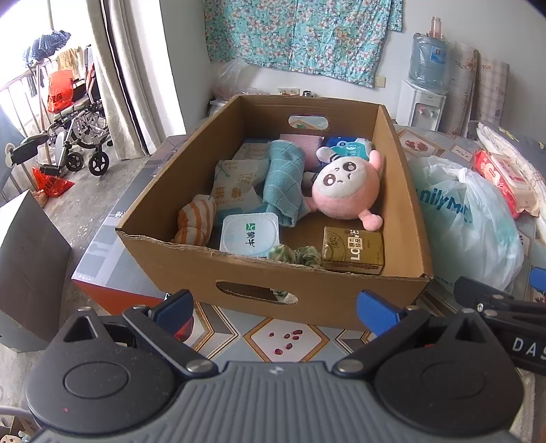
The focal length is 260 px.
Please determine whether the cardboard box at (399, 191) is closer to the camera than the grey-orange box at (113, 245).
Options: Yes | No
Yes
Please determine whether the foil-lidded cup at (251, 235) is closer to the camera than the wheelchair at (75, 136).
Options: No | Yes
Yes
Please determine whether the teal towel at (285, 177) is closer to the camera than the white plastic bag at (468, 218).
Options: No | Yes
No
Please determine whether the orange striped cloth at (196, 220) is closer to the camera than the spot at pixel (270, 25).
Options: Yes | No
Yes
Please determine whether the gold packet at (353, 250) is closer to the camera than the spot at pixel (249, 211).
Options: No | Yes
Yes
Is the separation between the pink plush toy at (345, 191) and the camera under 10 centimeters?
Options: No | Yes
No
